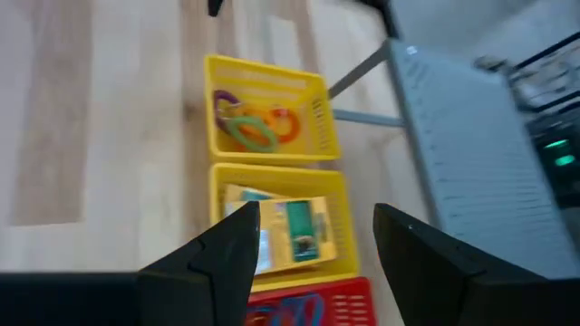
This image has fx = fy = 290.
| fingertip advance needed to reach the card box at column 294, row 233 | 0.166 m. |
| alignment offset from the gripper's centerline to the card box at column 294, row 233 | Left: 0.006 m, down: 0.120 m. |
